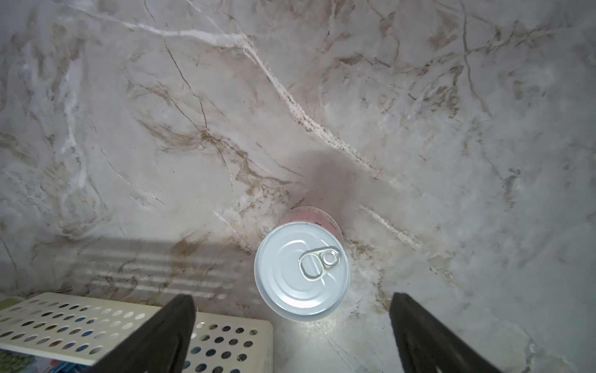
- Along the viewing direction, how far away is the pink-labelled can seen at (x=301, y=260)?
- The estimated depth of the pink-labelled can seen at (x=301, y=260) from the camera is 0.162 m.
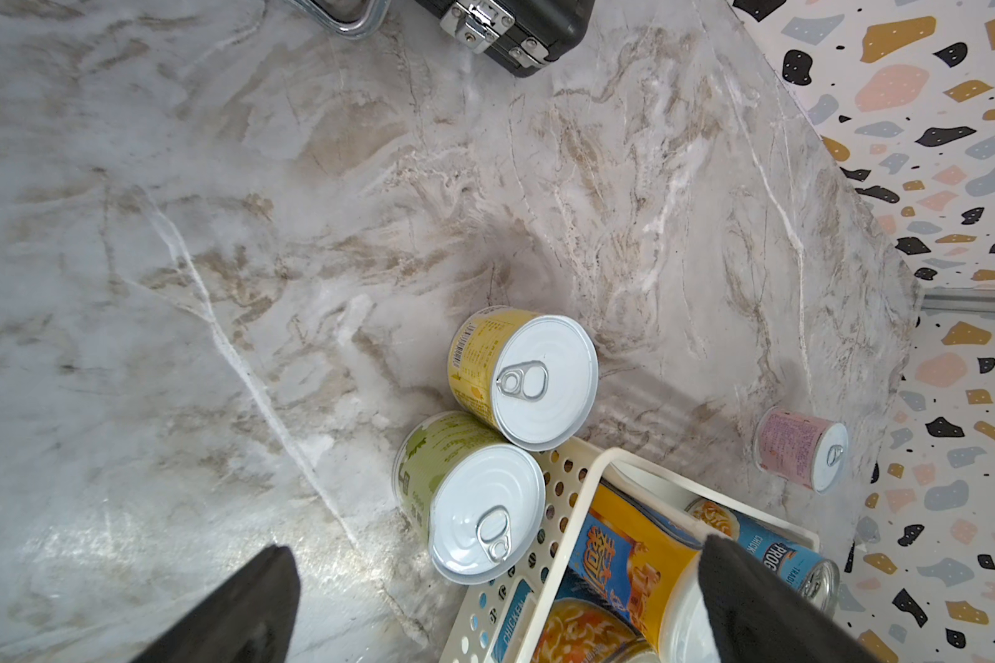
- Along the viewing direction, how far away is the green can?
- The estimated depth of the green can from the camera is 0.223 m.
